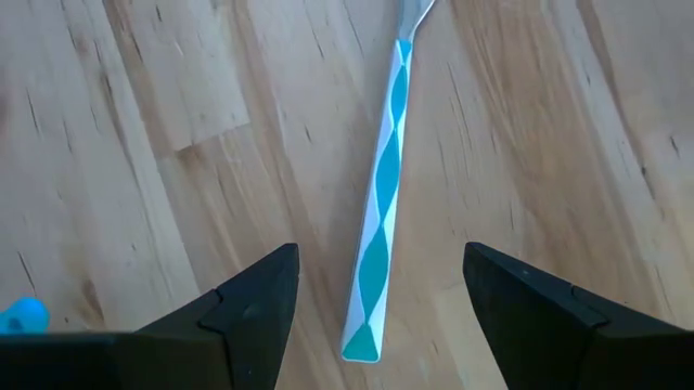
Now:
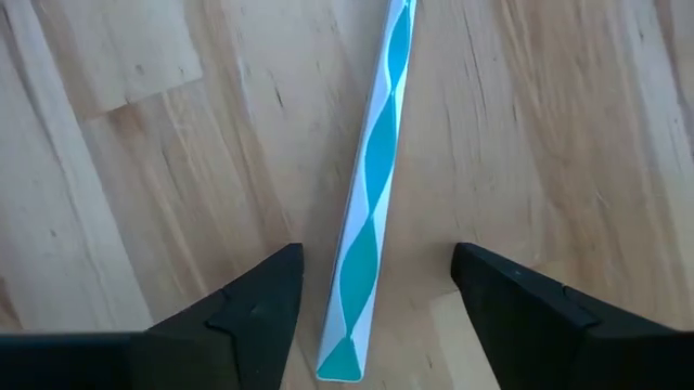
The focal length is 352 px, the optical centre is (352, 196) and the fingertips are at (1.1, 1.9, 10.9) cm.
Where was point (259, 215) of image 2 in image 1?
[293, 225]
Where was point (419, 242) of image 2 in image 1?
[423, 247]
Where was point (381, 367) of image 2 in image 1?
[394, 349]
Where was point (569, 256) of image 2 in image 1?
[547, 253]
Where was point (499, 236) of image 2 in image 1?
[489, 239]
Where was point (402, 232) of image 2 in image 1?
[411, 239]
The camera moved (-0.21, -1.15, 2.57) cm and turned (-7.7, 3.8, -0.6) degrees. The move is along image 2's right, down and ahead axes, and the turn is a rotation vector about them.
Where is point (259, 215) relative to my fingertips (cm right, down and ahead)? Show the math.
In image 1: (293, 225)
Lens distortion: small
Without the rotation = (293, 225) rotated by (7.7, -3.8, 0.6) degrees = (269, 177)
Shift in y = 177 - 215 = -38 px
Pixels from centre = 177 - 196 = -19 px
Depth = (focal length · move down - pixels from centre · move ahead) / shift = (352 · (-1.15) - (-19) · 2.57) / (-38) = (-404.8 - (-48.83)) / (-38) = -355.97 / (-38) = 9.4 cm
Right of the camera = (x - centre x) · depth / focal length = (259 - 352) · 9.4 / 352 = -2.5 cm
Down from the camera = (y - centre y) · depth / focal length = (215 - 196) · 9.4 / 352 = 0.5 cm
Offset = (right, down, depth) - fingertips = (-2.5, 0.5, 9.4) - (1.1, 1.9, 10.9) = (-3.6, -1.4, -1.5) cm
Would closing now pinch that exact spot? maybe
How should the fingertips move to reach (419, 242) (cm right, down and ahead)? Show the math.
In image 1: (423, 247)
Lens distortion: small
Without the rotation = (423, 247) rotated by (7.7, -3.8, 0.6) degrees = (398, 200)
Shift in y = 200 - 242 = -42 px
Pixels from centre = 200 - 196 = 4 px
Depth = (focal length · move down - pixels from centre · move ahead) / shift = (352 · (-1.15) - 4 · 2.57) / (-42) = (-404.8 - 10.28) / (-42) = -415.08 / (-42) = 9.9 cm
Right of the camera = (x - centre x) · depth / focal length = (419 - 352) · 9.9 / 352 = 1.9 cm
Down from the camera = (y - centre y) · depth / focal length = (242 - 196) · 9.9 / 352 = 1.3 cm
Offset = (right, down, depth) - fingertips = (1.9, 1.3, 9.9) - (1.1, 1.9, 10.9) = (0.8, -0.6, -1.0) cm
Would closing now pinch that exact spot? yes
